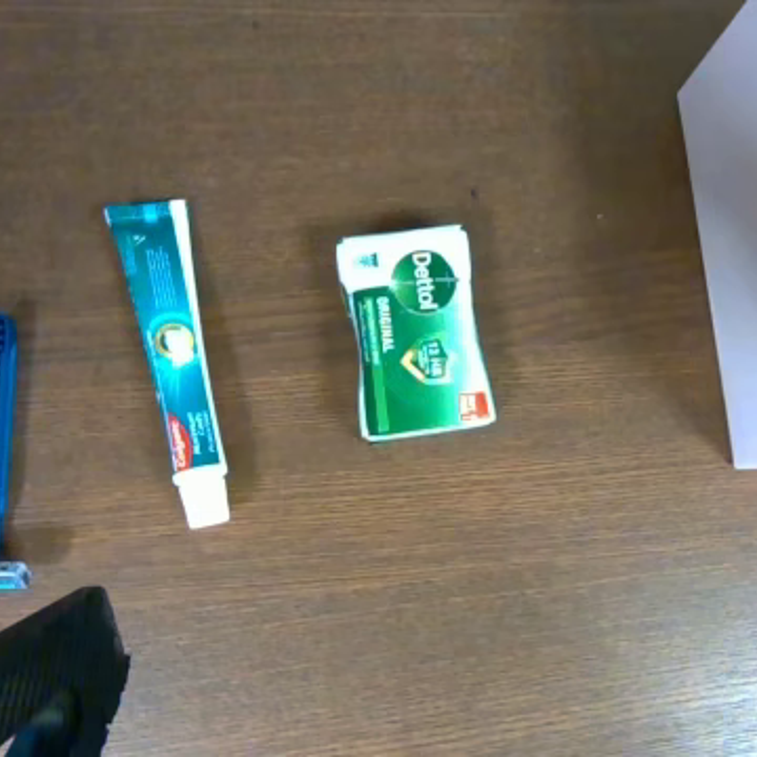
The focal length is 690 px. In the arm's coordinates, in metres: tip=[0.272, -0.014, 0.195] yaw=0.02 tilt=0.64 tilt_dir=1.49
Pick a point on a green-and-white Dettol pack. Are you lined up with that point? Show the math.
Green-and-white Dettol pack: pixel (404, 270)
Spot straight below the gripper: (416, 541)
Gap right in the image ~ -0.008 m
Gap up in the image ~ 0.112 m
Image right, in the arm's axes = (cos(yaw), sin(yaw)) = (cos(0.02), sin(0.02)) = (1.000, 0.020)
Image up, in the arm's axes = (-sin(yaw), cos(yaw)) = (-0.020, 1.000)
Move = gap right * image right + gap up * image up = -0.008 * (1.000, 0.020) + 0.112 * (-0.020, 1.000) = (-0.010, 0.112) m
Target = tip + move = (0.272, -0.014) + (-0.010, 0.112) = (0.262, 0.098) m
Distance to move = sqrt((-0.010)**2 + 0.112**2) = 0.112 m
Lined up (within 0.02 m)? 0.112 >= 0.02, so no
